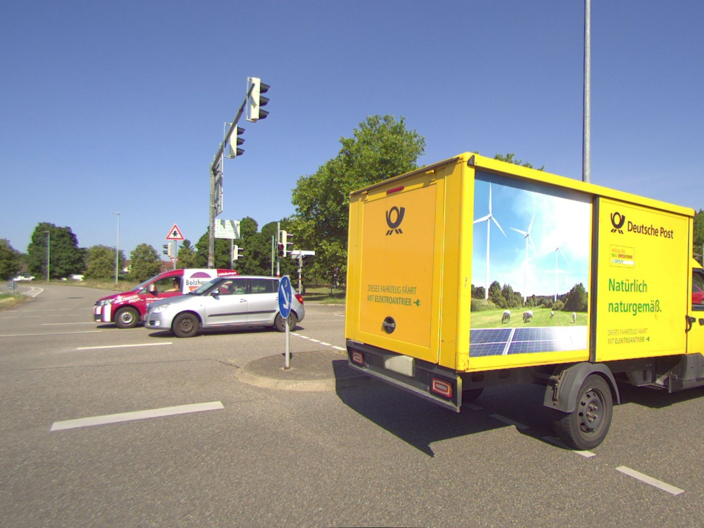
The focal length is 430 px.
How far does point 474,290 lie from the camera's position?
3.06m

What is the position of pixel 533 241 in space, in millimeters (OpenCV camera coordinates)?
(1419, -167, 3288)

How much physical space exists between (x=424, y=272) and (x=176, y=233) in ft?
68.1

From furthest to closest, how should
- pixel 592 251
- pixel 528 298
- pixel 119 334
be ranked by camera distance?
pixel 119 334 → pixel 592 251 → pixel 528 298

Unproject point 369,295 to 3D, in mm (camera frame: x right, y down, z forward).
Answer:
(109, 183, 2655)

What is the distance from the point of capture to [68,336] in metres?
10.1

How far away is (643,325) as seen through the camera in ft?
13.2

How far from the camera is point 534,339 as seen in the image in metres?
3.17

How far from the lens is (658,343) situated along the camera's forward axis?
14.1ft

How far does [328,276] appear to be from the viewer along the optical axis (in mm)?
2886

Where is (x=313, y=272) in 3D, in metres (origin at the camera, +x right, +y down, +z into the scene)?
(-0.27, 0.06, 3.15)

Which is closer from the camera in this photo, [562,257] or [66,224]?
[562,257]

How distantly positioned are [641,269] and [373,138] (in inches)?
123

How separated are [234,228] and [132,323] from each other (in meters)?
6.65

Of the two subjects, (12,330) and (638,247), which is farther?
(12,330)

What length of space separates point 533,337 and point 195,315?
909cm

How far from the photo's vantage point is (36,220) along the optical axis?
3137 inches

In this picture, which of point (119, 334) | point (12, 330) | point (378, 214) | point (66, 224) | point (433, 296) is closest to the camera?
point (378, 214)

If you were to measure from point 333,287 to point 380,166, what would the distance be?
2.63ft

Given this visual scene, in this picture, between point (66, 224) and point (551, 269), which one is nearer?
point (551, 269)

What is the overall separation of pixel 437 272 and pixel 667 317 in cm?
320

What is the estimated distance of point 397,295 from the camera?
2.77 m

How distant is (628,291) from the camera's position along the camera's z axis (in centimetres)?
391
